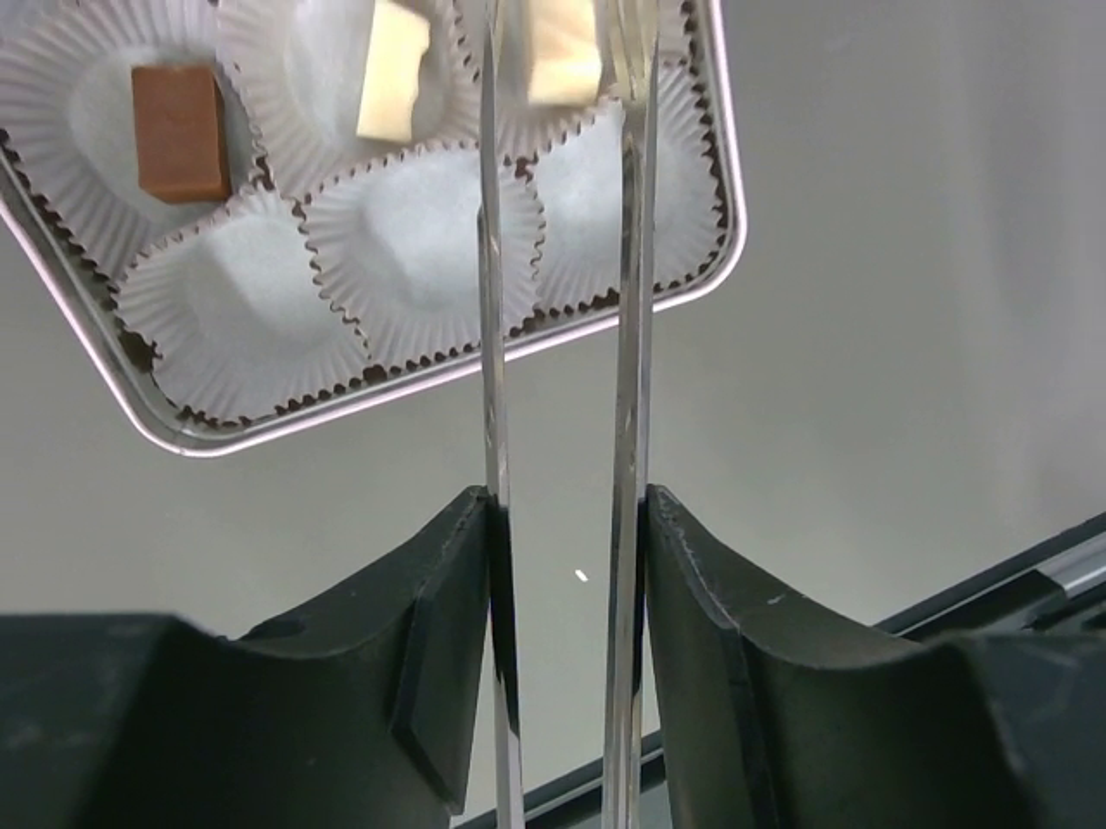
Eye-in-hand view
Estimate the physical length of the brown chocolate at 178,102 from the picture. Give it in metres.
Approximately 0.034 metres.

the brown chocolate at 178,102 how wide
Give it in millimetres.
roughly 22 millimetres

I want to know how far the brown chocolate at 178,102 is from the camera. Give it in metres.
The camera is 0.178 metres from the brown chocolate at 178,102.

